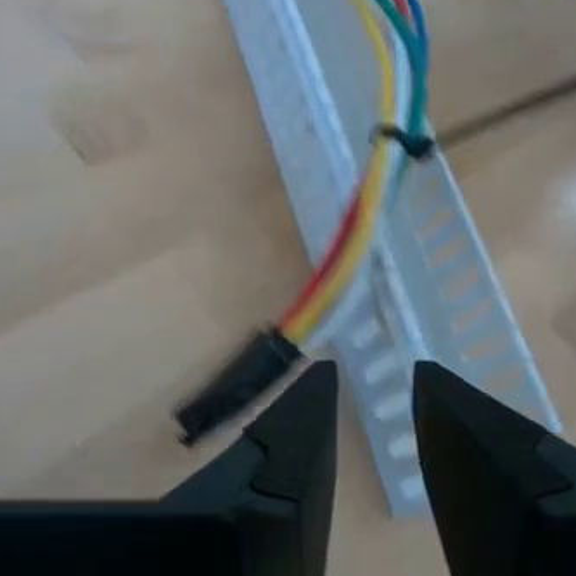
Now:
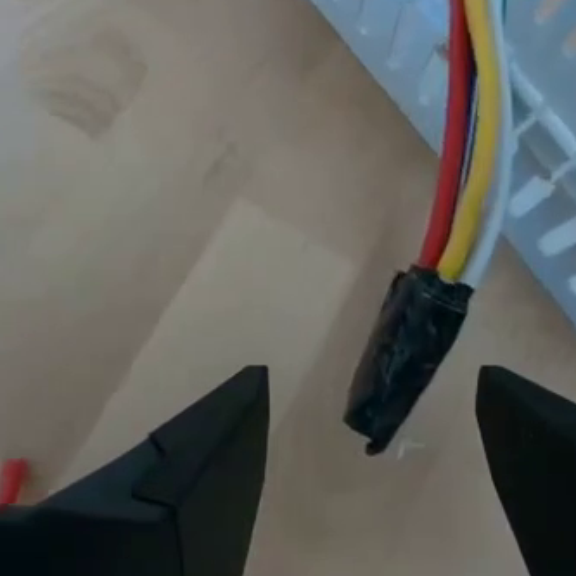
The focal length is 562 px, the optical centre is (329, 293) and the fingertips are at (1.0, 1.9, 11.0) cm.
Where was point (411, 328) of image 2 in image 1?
[252, 364]
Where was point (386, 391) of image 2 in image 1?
[214, 402]
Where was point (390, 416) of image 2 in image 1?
[207, 420]
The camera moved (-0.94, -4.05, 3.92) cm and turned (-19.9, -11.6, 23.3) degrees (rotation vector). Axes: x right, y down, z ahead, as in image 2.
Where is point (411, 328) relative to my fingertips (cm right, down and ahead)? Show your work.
Match in image 1: (252, 364)
Lens distortion: small
Without the rotation = (252, 364) rotated by (19.9, 11.6, -23.3) degrees = (359, 173)
Shift in y = 173 - 328 = -155 px
Pixels from centre = 173 - 293 = -120 px
Depth = (focal length * move down - pixels from centre * move ahead) / shift = (562 * (-4.05) - (-120) * 3.92) / (-155) = (-2276.1 - (-470.4)) / (-155) = -1805.7 / (-155) = 11.6 cm
Right of the camera = (x - centre x) * depth / focal length = (411 - 329) * 11.6 / 562 = 1.7 cm
Down from the camera = (y - centre y) * depth / focal length = (328 - 293) * 11.6 / 562 = 0.7 cm
From the fingertips = (right, down, depth) - fingertips = (1.7, 0.7, 11.6) - (1.0, 1.9, 11.0) = (0.7, -1.2, 0.6) cm
If I closed now, would that point be between the fingertips? maybe
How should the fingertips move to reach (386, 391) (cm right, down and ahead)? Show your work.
Match in image 1: (214, 402)
Lens distortion: small
Without the rotation = (214, 402) rotated by (19.9, 11.6, -23.3) degrees = (340, 222)
Shift in y = 222 - 391 = -169 px
Pixels from centre = 222 - 293 = -71 px
Depth = (focal length * move down - pixels from centre * move ahead) / shift = (562 * (-4.05) - (-71) * 3.92) / (-169) = (-2276.1 - (-278.32)) / (-169) = -1997.78 / (-169) = 11.8 cm
Right of the camera = (x - centre x) * depth / focal length = (386 - 329) * 11.8 / 562 = 1.2 cm
Down from the camera = (y - centre y) * depth / focal length = (391 - 293) * 11.8 / 562 = 2.1 cm
From the fingertips = (right, down, depth) - fingertips = (1.2, 2.1, 11.8) - (1.0, 1.9, 11.0) = (0.2, 0.2, 0.8) cm
If I closed now, would that point be between the fingertips? maybe
